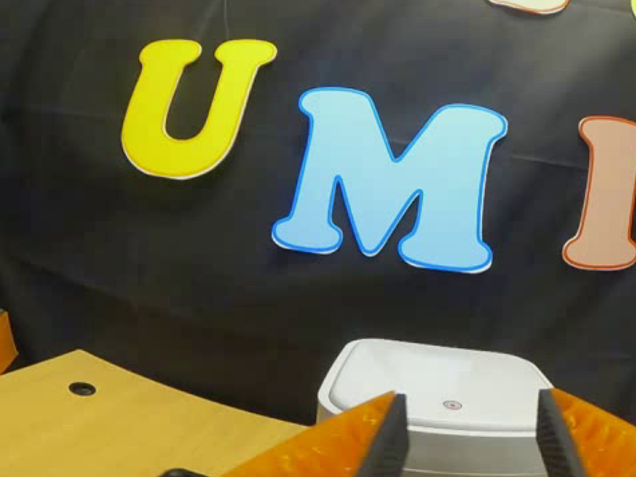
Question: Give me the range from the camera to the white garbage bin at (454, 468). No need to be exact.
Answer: 24 cm

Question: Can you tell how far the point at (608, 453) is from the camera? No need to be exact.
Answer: 9 cm

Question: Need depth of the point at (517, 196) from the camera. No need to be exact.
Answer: 62 cm

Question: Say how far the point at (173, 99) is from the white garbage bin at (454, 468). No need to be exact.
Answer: 80 cm

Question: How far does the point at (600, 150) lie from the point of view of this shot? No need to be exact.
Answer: 59 cm

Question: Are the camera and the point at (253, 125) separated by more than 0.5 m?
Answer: Yes

